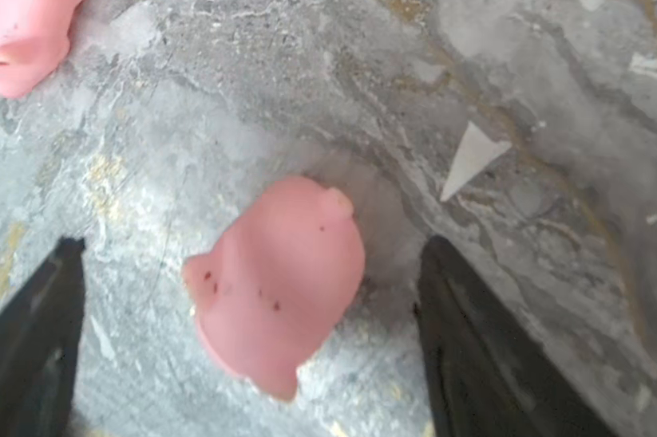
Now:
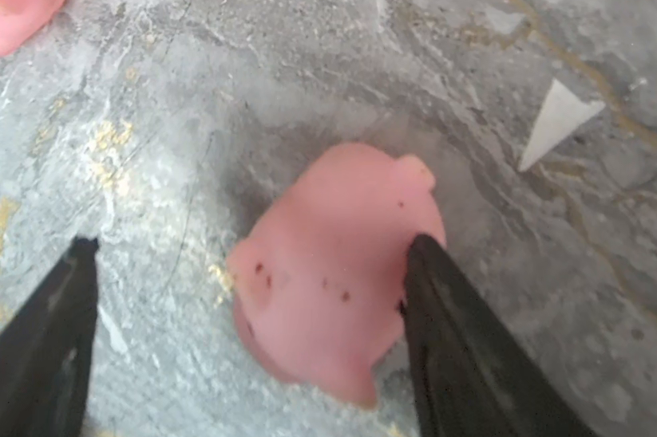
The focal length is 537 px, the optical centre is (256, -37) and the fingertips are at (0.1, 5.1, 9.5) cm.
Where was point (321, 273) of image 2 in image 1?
[258, 284]
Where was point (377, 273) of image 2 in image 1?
[303, 286]
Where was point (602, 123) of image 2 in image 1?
[509, 160]
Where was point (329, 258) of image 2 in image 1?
[265, 272]
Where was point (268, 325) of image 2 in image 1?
[219, 331]
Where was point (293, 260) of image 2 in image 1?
[237, 273]
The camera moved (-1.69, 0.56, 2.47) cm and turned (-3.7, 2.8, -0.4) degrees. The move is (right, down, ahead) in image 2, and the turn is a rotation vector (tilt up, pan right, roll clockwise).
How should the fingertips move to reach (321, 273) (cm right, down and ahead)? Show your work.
Same point in image 1: (258, 284)
Lens distortion: small
Corrected for the turn = (258, 284) rotated by (3.7, -2.8, 0.4) degrees = (230, 239)
Shift in x = 230 - 321 = -91 px
Pixels from centre = 230 - 256 = -26 px
Depth = (focal length · move right - pixels from centre · move ahead) / shift = (537 · (-1.69) - (-26) · 2.47) / (-91) = (-907.53 - (-64.22)) / (-91) = -843.31 / (-91) = 9.3 cm
Right of the camera ≈ 1.1 cm
Down from the camera ≈ 5.0 cm
Offset = (right, down, depth) - fingertips = (1.1, 5.0, 9.3) - (0.1, 5.1, 9.5) = (1.0, -0.1, -0.2) cm
Between the fingers? yes
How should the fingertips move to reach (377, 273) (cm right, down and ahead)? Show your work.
Same point in image 1: (303, 286)
Lens distortion: small
Corrected for the turn = (303, 286) rotated by (3.7, -2.8, 0.4) degrees = (273, 240)
Shift in x = 273 - 377 = -104 px
Pixels from centre = 273 - 256 = 17 px
Depth = (focal length · move right - pixels from centre · move ahead) / shift = (537 · (-1.69) - 17 · 2.47) / (-104) = (-907.53 - 41.99) / (-104) = -949.52 / (-104) = 9.1 cm
Right of the camera ≈ 2.1 cm
Down from the camera ≈ 4.9 cm
Offset = (right, down, depth) - fingertips = (2.1, 4.9, 9.1) - (0.1, 5.1, 9.5) = (2.0, -0.2, -0.4) cm
Between the fingers? yes
